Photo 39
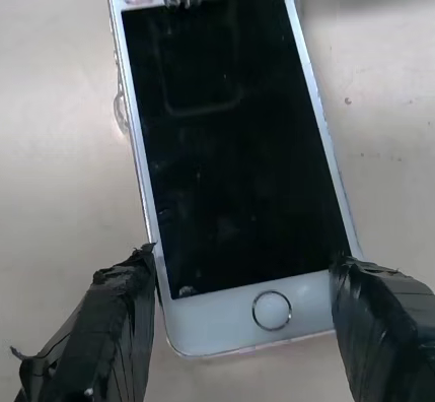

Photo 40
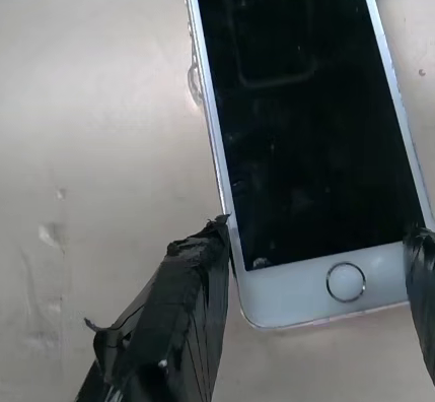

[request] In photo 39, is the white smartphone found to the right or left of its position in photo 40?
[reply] Left
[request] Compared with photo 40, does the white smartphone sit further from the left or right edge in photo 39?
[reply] Right
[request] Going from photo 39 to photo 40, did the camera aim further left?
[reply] Yes
